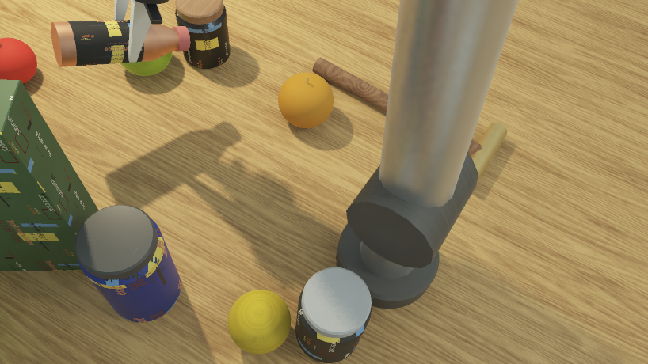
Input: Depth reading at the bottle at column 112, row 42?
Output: Approx. 58.4 cm.
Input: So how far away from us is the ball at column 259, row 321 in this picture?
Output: Approx. 53.2 cm.
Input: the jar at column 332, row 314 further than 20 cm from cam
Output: Yes.
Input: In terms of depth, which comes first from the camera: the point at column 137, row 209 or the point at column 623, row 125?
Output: The point at column 137, row 209.
